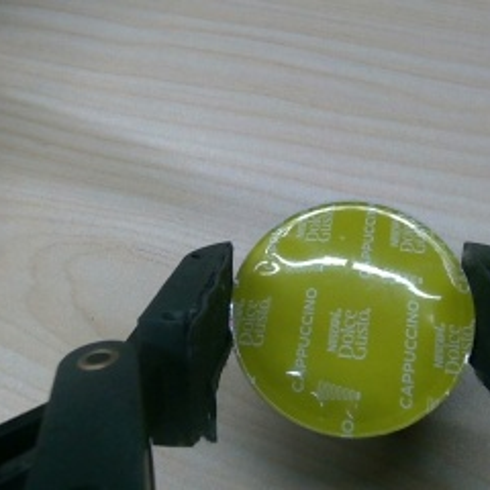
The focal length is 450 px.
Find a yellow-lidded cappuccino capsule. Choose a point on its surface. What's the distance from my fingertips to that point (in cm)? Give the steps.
Where the fingertips would meet: pixel (342, 270), depth ~ 11.2 cm
Yellow-lidded cappuccino capsule: pixel (354, 303), depth ~ 8.1 cm
Ahead = object depth - fingertip depth = 8.1 - 11.2 = -3.1 cm
Right of the fingertips ~ 0.0 cm
Down from the fingertips ~ 0.4 cm
Distance = sqrt(ahead**2 + right**2 + down**2) = sqrt((-3.1)**2 + 0.0**2 + 0.4**2) = 3.1 cm
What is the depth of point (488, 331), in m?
0.084
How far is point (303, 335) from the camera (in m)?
0.080
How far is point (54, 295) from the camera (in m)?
0.140
